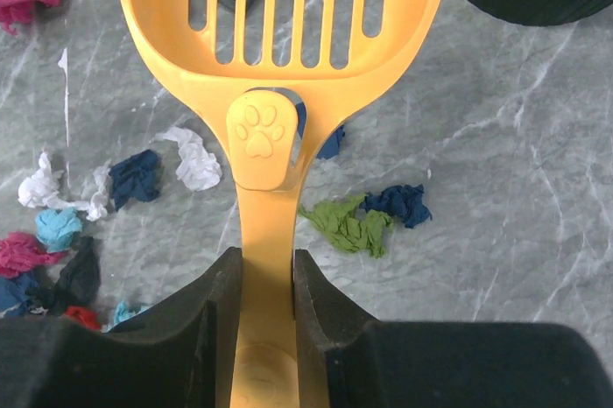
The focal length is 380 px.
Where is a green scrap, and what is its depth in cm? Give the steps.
Location: (353, 235)
Endpoints: (339, 249), (349, 197)
Apparent span = √((349 − 339)² + (249 − 197)²) = 53 px
Actual span ≈ 4.5 cm
Distance from the camera = focal length × actual span / apparent span = 380 × 4.5 / 53 = 32.3 cm
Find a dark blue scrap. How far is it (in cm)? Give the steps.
Location: (134, 172)
Endpoints: (112, 185), (155, 173)
Apparent span = √((155 − 112)² + (185 − 173)²) = 45 px
Actual span ≈ 4.1 cm
Distance from the camera = focal length × actual span / apparent span = 380 × 4.1 / 45 = 34.6 cm
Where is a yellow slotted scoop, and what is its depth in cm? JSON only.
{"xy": [250, 117], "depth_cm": 10.7}
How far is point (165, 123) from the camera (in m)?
0.360
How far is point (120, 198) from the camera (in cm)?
34.6
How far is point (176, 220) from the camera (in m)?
0.352
